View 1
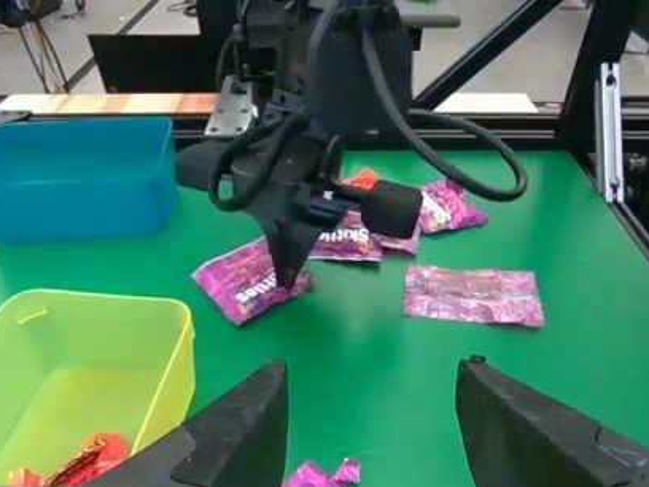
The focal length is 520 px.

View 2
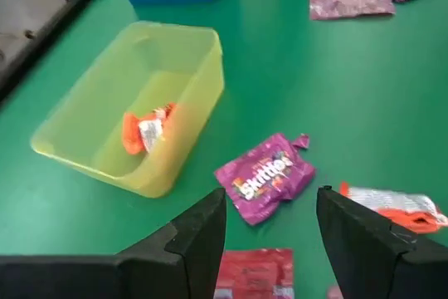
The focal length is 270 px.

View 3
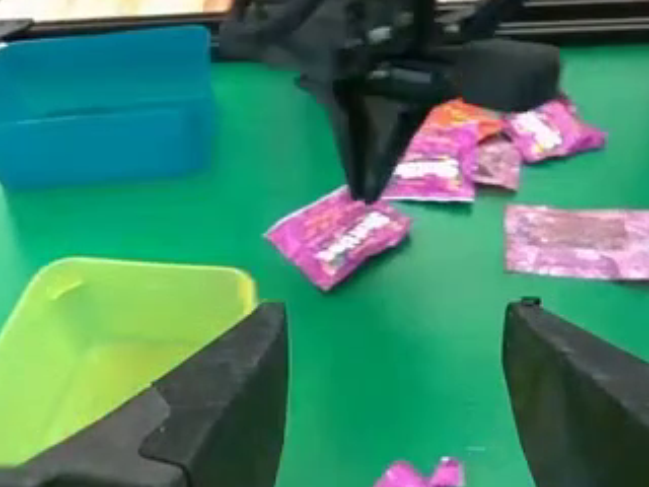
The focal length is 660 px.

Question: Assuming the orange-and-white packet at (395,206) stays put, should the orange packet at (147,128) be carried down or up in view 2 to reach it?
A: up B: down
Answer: B

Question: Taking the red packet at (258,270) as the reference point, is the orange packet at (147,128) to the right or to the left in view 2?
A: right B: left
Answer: B

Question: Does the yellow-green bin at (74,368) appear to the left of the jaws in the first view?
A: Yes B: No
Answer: A

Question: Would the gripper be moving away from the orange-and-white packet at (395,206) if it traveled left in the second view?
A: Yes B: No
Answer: A

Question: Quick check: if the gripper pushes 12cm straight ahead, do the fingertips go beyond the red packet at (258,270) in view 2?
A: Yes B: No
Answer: A

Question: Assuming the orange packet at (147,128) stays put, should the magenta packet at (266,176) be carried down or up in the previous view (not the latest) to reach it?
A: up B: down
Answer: A

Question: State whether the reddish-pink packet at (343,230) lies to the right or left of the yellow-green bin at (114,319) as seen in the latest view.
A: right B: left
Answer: A

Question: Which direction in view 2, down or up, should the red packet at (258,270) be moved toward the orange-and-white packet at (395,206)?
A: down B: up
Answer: B

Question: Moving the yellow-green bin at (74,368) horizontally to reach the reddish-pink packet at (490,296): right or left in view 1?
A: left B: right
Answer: B

